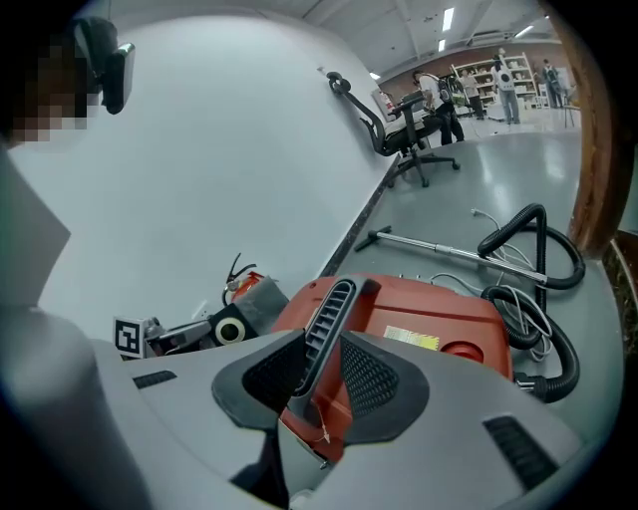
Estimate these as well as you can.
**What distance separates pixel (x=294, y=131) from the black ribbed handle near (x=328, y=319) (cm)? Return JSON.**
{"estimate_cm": 94.5}

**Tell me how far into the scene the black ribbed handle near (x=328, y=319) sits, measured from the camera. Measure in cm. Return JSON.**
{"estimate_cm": 11.9}

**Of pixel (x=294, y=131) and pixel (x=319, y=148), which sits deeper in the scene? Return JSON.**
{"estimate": "pixel (x=319, y=148)"}

